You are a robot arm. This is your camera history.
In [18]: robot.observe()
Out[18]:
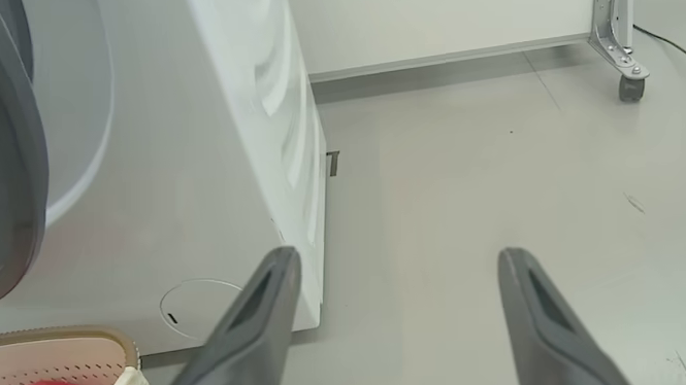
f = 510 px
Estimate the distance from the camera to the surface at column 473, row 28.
Approximately 1045 millimeters.

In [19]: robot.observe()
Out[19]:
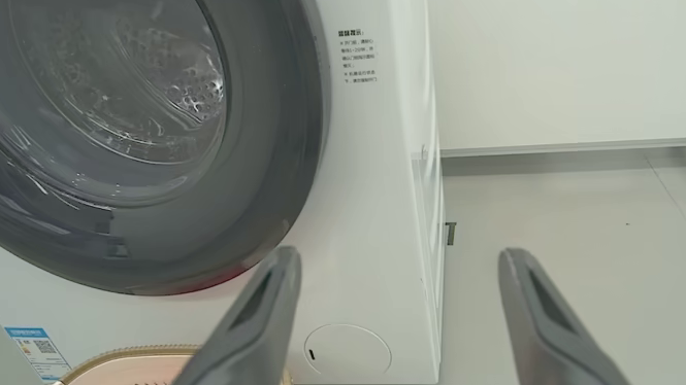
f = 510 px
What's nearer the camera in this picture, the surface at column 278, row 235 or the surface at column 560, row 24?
The closer one is the surface at column 278, row 235.

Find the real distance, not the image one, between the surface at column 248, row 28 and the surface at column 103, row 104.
That's roughly 218 millimeters.

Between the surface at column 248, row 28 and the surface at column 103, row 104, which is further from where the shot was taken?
The surface at column 103, row 104 lies farther out.

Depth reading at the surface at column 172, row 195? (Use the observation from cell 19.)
About 553 millimeters from the camera.

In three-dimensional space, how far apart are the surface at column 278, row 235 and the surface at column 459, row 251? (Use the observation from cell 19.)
I'd say 540 millimeters.

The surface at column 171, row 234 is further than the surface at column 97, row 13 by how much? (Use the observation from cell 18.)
103 millimeters behind.

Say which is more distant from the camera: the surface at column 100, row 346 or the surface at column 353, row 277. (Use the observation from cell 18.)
The surface at column 353, row 277 lies farther out.

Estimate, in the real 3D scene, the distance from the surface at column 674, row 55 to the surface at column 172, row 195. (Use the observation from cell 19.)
Best guess: 962 millimeters.

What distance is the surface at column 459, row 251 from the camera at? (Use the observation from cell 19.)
It's 952 millimeters away.

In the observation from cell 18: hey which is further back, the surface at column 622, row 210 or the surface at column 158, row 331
I'd go with the surface at column 622, row 210.

